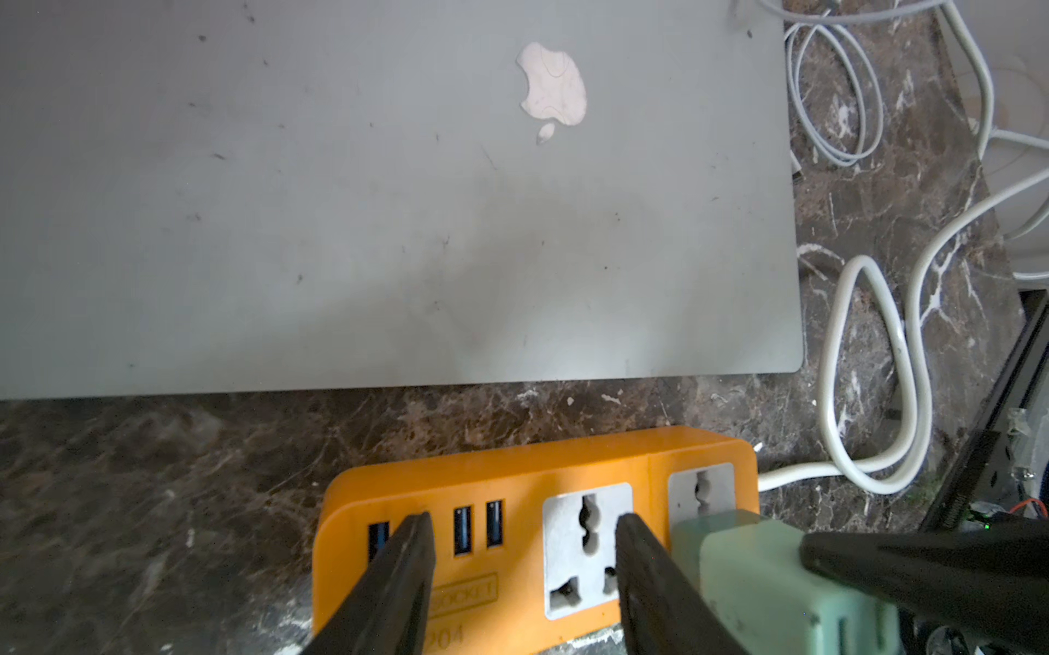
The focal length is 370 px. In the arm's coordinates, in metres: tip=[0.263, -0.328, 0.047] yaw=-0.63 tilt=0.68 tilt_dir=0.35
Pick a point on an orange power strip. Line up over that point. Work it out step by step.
Orange power strip: at (489, 590)
Spot straight below the gripper: (502, 515)
Offset right in the picture ≈ -0.004 m
Offset up in the picture ≈ -0.019 m
Picture right, in the arm's axes = (cos(yaw), sin(yaw)) = (cos(-0.63), sin(-0.63)) = (0.808, -0.589)
Picture up, in the arm's axes = (-sin(yaw), cos(yaw)) = (0.589, 0.808)
Move = offset right × picture right + offset up × picture up = -0.004 × (0.808, -0.589) + (-0.019) × (0.589, 0.808) = (-0.014, -0.013) m
Goal = tip + move = (0.263, -0.328) + (-0.014, -0.013) = (0.249, -0.341) m
Distance to move = √((-0.014)² + (-0.013)²) = 0.019 m
Lined up before the move (within 0.02 m)? 0.019 < 0.02, so yes
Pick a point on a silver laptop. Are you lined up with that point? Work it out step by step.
Silver laptop: at (293, 206)
Spot straight below the gripper: (502, 515)
Offset right in the picture ≈ -0.058 m
Offset up in the picture ≈ 0.084 m
Picture right, in the arm's axes = (cos(yaw), sin(yaw)) = (cos(-0.63), sin(-0.63)) = (0.808, -0.589)
Picture up, in the arm's axes = (-sin(yaw), cos(yaw)) = (0.589, 0.808)
Move = offset right × picture right + offset up × picture up = -0.058 × (0.808, -0.589) + 0.084 × (0.589, 0.808) = (0.003, 0.102) m
Goal = tip + move = (0.263, -0.328) + (0.003, 0.102) = (0.266, -0.226) m
Distance to move = √(0.003² + 0.102²) = 0.102 m
Lined up (within 0.02 m)? 0.102 ≥ 0.02, so no
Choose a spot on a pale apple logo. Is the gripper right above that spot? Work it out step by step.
Pale apple logo: at (555, 99)
Spot straight below the gripper: (502, 515)
Offset right in the picture ≈ 0.029 m
Offset up in the picture ≈ 0.137 m
Picture right, in the arm's axes = (cos(yaw), sin(yaw)) = (cos(-0.63), sin(-0.63)) = (0.808, -0.589)
Picture up, in the arm's axes = (-sin(yaw), cos(yaw)) = (0.589, 0.808)
Move = offset right × picture right + offset up × picture up = 0.029 × (0.808, -0.589) + 0.137 × (0.589, 0.808) = (0.104, 0.094) m
Goal = tip + move = (0.263, -0.328) + (0.104, 0.094) = (0.367, -0.234) m
Distance to move = √(0.104² + 0.094²) = 0.140 m
Lined up (within 0.02 m)? 0.140 ≥ 0.02, so no
